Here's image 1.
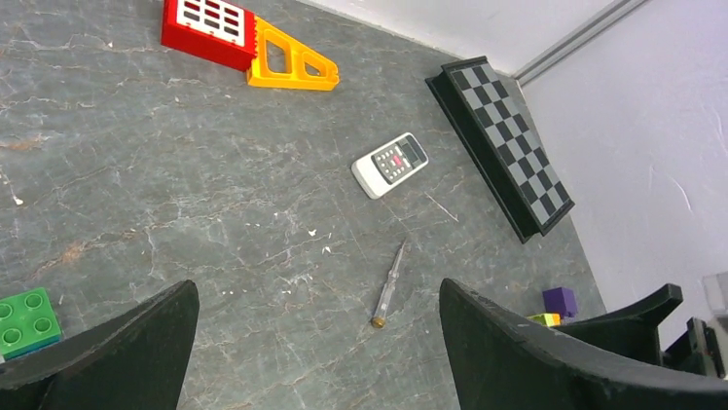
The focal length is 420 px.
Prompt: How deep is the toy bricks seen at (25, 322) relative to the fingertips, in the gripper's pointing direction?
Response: Estimated 40 millimetres.

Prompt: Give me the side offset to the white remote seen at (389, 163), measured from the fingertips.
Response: 92 millimetres right, more or less.

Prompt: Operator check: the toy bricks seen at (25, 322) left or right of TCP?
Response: Left, that's it.

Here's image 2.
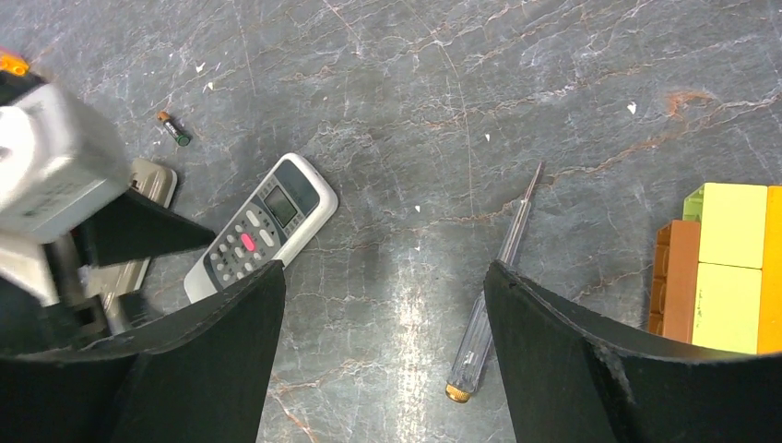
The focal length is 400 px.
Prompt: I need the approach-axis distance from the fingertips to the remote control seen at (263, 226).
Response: I'd say 89 millimetres.

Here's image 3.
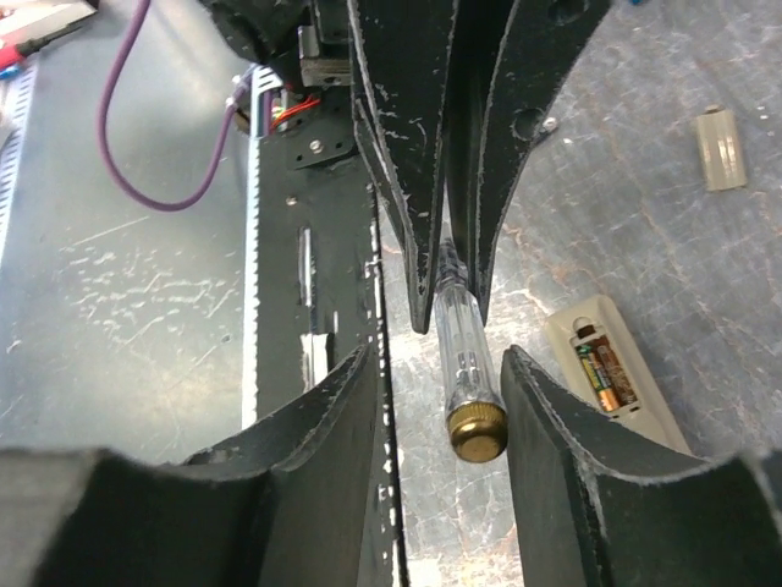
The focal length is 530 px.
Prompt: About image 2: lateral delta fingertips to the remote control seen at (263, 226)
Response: I'd say 85 millimetres left.

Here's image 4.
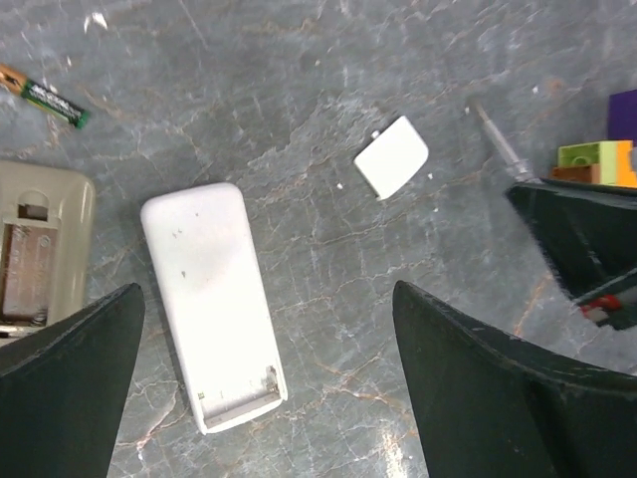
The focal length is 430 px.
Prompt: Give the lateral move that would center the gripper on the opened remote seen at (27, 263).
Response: Roughly 112 millimetres left.

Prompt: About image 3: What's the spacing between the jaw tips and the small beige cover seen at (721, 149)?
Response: 304 millimetres from the fingertips.

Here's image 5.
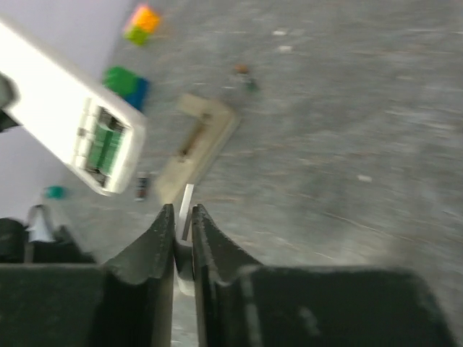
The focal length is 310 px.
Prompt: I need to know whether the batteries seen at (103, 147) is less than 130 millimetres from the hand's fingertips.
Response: yep

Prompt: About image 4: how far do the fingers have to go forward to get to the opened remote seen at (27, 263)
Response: About 38 millimetres.

